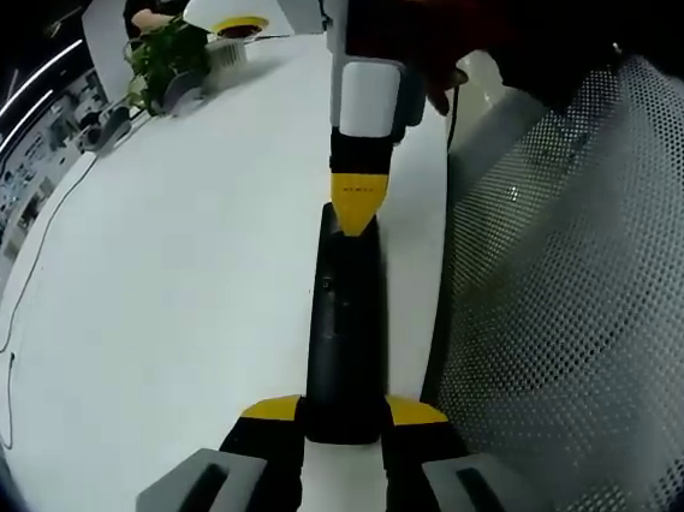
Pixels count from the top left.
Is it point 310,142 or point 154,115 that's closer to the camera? Point 310,142.
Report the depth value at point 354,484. The depth is 9.3 cm.
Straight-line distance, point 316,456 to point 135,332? Approximately 16.4 cm.
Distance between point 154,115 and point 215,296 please Estimated: 58.7 cm.
